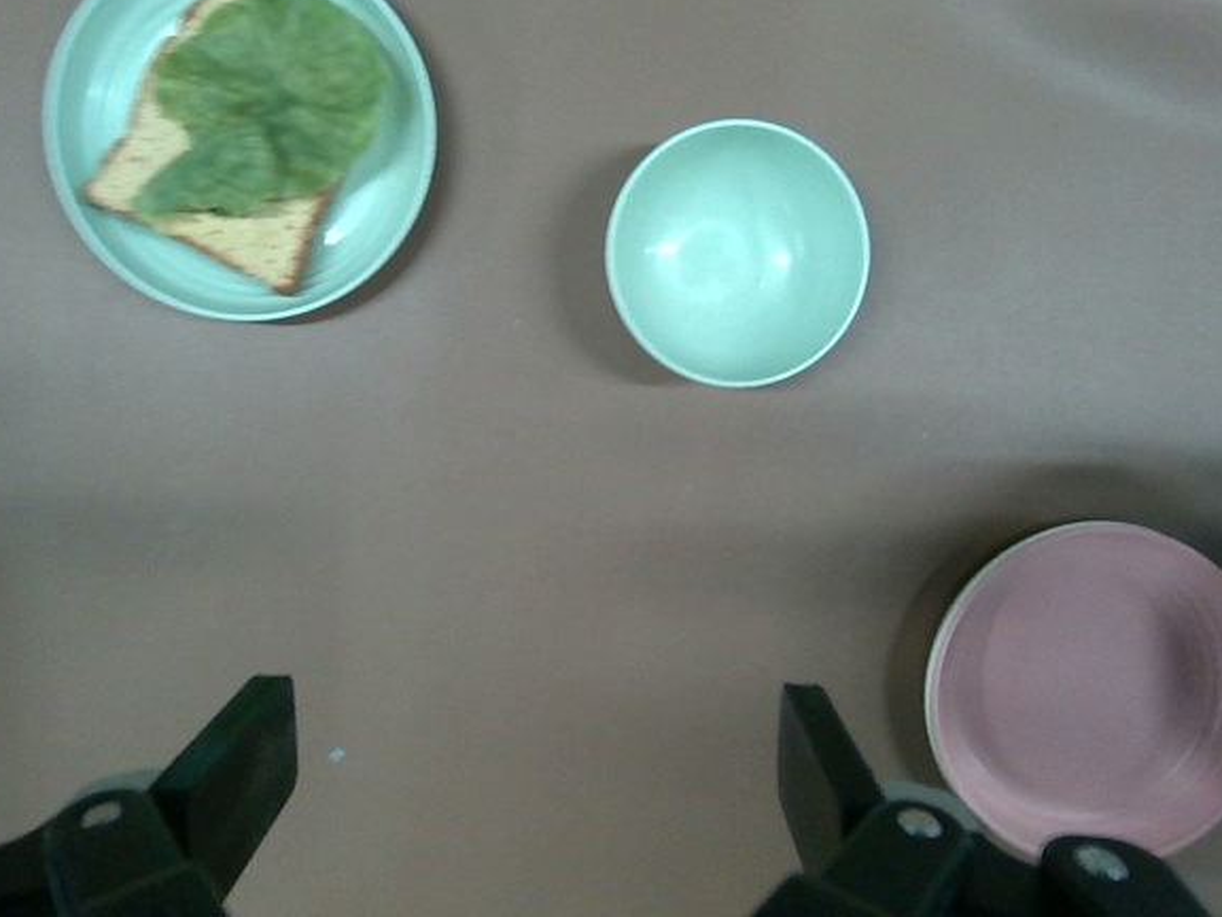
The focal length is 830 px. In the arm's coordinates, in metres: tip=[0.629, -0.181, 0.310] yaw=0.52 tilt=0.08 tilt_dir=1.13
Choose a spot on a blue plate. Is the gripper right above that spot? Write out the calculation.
Blue plate: pixel (113, 35)
Going straight down, the gripper lands at: (539, 501)
Gap right in the picture ≈ -0.220 m
Gap up in the picture ≈ 0.256 m
Picture right, in the arm's axes = (cos(yaw), sin(yaw)) = (cos(0.52), sin(0.52)) = (0.868, 0.497)
Picture up, in the arm's axes = (-sin(yaw), cos(yaw)) = (-0.497, 0.868)
Move = gap right * picture right + gap up * picture up = -0.220 * (0.868, 0.497) + 0.256 * (-0.497, 0.868) = (-0.318, 0.113) m
Target = tip + move = (0.629, -0.181) + (-0.318, 0.113) = (0.311, -0.068) m
Length of the move = sqrt((-0.318)^2 + 0.113^2) = 0.337 m
Lined up (within 0.02 m)? 0.337 >= 0.02, so no
